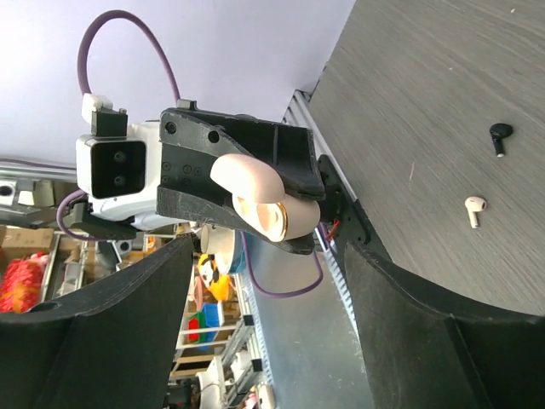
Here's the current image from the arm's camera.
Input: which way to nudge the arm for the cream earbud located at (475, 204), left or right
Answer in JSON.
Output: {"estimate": "right"}
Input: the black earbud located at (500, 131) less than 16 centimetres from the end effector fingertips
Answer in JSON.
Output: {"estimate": false}
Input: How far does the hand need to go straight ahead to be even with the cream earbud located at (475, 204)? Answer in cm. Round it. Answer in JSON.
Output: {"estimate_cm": 13}
